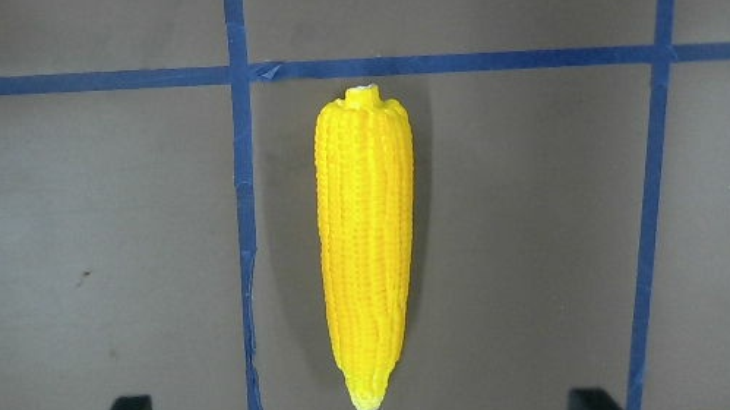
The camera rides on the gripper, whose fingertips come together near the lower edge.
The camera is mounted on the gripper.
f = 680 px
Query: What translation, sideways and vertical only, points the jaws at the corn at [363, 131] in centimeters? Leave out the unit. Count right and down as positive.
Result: 1.5, -5.5
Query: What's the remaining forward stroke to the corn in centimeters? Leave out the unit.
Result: 18.9
